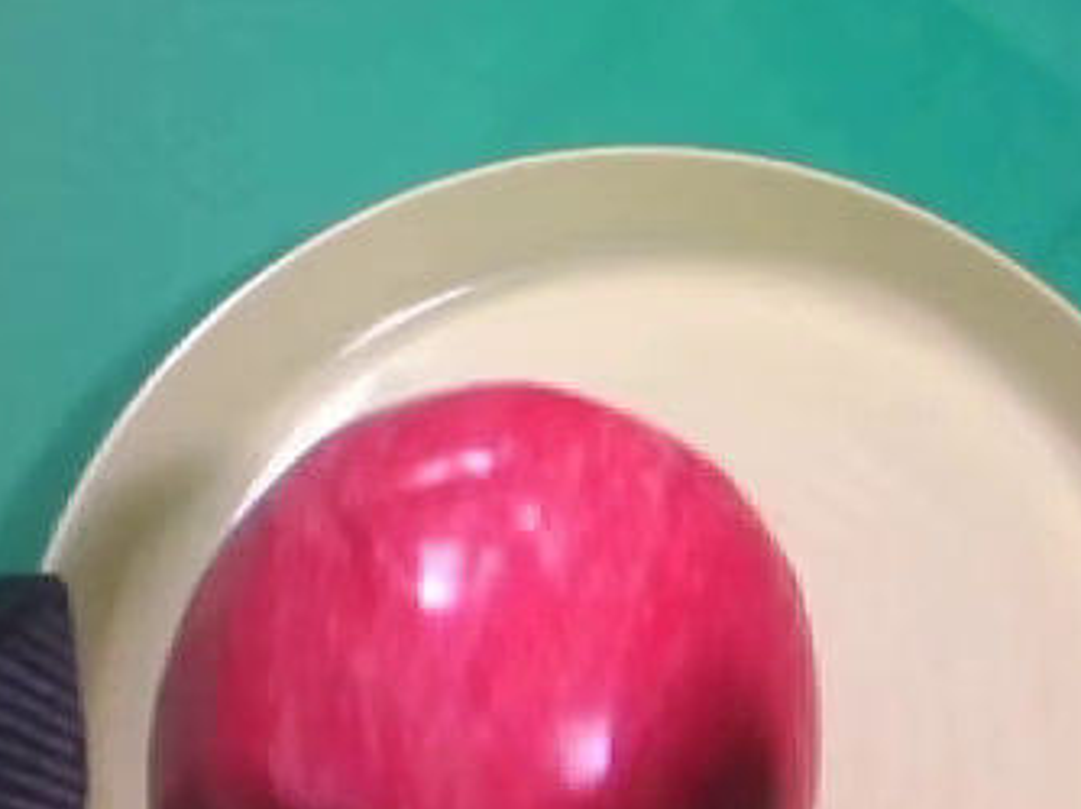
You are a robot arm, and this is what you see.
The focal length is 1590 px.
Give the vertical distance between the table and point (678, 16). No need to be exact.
0 millimeters
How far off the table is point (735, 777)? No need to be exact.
76 millimeters
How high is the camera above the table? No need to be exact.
239 millimeters
